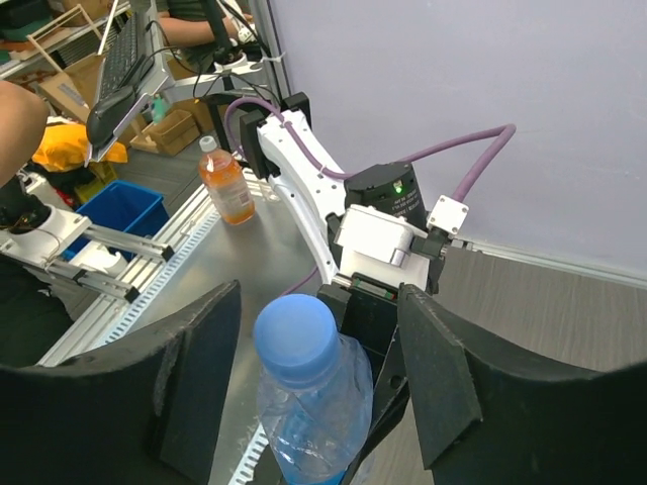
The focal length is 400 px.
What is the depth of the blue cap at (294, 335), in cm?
15.5
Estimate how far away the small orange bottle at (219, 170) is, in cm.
86.9
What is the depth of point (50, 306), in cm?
88.7
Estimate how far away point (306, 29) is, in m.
0.663
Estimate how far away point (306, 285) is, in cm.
77.0
